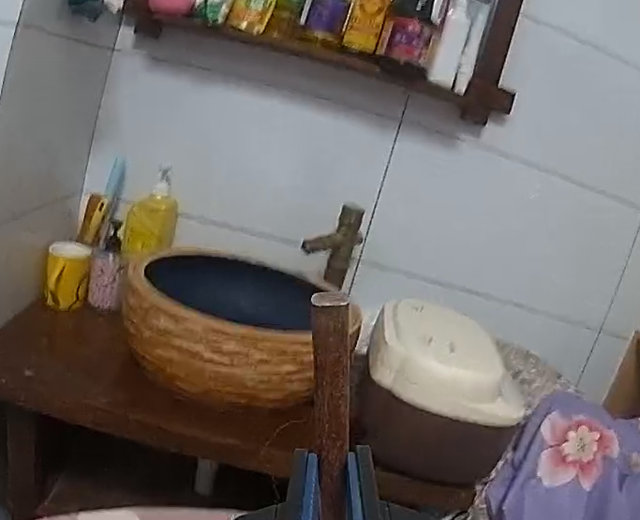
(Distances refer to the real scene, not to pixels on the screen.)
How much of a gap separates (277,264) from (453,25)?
1.918 feet

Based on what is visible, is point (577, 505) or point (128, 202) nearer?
point (577, 505)

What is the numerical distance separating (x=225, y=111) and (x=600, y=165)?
79.3 centimetres

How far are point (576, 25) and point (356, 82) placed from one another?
49.1 cm

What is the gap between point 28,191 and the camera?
0.864 metres

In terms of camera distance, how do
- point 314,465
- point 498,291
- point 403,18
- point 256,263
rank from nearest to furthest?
1. point 314,465
2. point 403,18
3. point 256,263
4. point 498,291

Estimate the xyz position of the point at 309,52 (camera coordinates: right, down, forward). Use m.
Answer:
(-0.019, -0.374, 0.984)

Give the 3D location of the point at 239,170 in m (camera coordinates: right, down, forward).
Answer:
(-0.159, -0.179, 1.125)

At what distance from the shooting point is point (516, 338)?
122.4 cm

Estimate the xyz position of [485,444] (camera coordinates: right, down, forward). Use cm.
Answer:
(22.7, 24.9, 73.4)

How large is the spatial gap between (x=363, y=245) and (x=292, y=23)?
0.463m

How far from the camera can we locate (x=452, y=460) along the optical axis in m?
0.740

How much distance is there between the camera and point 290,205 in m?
1.144

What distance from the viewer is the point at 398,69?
989mm

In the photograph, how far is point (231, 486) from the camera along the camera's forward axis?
100.6 centimetres

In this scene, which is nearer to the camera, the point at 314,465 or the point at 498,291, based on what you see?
the point at 314,465

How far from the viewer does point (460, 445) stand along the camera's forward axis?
0.725 metres

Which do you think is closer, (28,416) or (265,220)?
(28,416)

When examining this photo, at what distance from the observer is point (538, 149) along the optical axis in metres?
1.125

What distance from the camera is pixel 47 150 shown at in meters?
0.900

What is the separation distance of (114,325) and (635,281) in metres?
1.125

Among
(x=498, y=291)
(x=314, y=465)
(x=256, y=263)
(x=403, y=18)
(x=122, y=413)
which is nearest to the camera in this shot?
(x=314, y=465)

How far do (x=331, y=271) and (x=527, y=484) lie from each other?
1.740 feet
